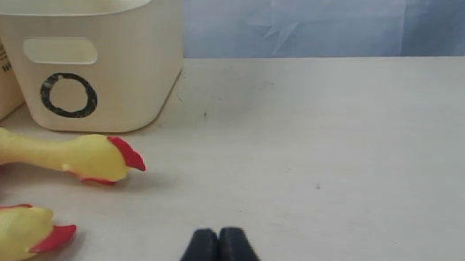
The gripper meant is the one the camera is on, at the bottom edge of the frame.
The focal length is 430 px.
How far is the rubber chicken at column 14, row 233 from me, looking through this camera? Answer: Around 343 mm
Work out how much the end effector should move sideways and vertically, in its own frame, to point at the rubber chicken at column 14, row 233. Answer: Left: 157 mm / down: 113 mm
